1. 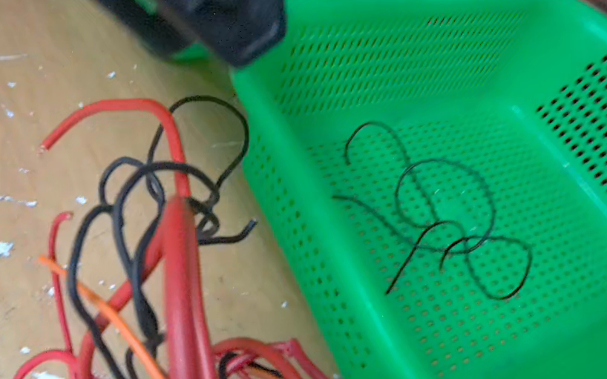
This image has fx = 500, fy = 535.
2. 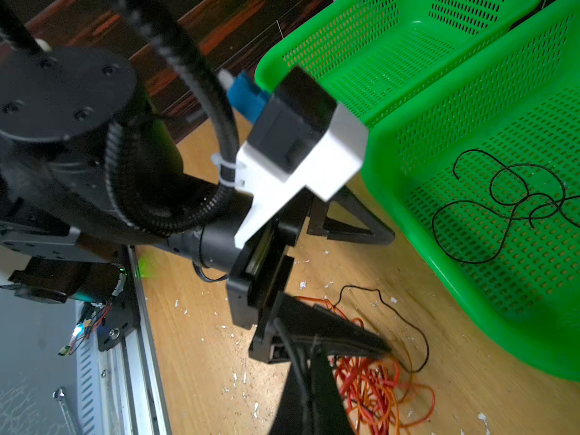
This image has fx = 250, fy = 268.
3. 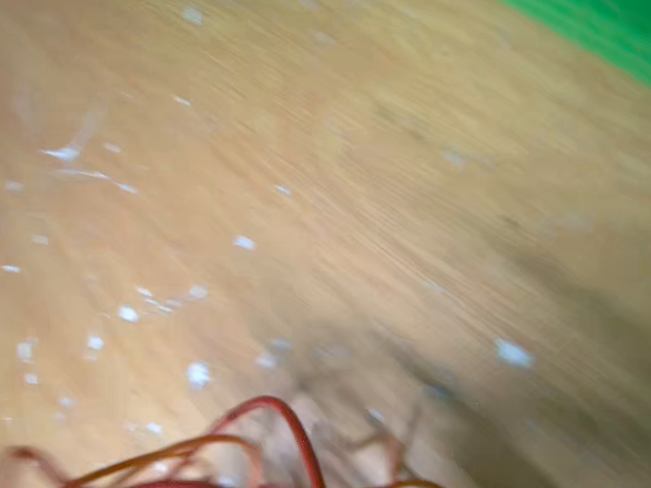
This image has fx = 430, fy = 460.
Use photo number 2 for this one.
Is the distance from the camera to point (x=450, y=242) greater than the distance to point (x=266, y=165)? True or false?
true
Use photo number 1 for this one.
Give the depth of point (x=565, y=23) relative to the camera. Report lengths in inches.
Point (x=565, y=23) has a depth from the camera of 18.7 in.
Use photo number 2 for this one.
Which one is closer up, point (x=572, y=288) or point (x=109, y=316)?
Comparing point (x=572, y=288) with point (x=109, y=316), the nearer to the camera is point (x=572, y=288).
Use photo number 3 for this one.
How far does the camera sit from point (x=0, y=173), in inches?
The camera is separated from point (x=0, y=173) by 10.5 in.
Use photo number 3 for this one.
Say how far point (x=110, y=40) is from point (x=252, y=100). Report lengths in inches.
The Euclidean distance from point (x=110, y=40) to point (x=252, y=100) measures 4.3 in.
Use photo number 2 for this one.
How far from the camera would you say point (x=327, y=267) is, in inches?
Relative to the camera, point (x=327, y=267) sits at a depth of 13.1 in.
